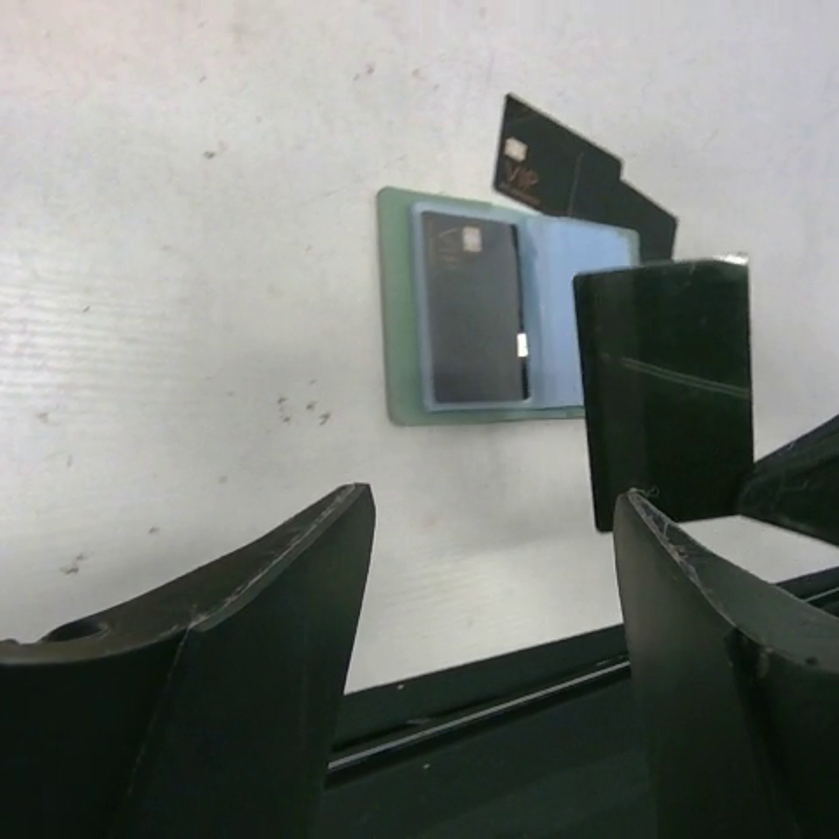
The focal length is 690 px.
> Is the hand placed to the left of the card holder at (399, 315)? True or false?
false
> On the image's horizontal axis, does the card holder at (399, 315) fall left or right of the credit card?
left
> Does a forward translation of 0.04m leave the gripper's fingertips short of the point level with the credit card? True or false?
true
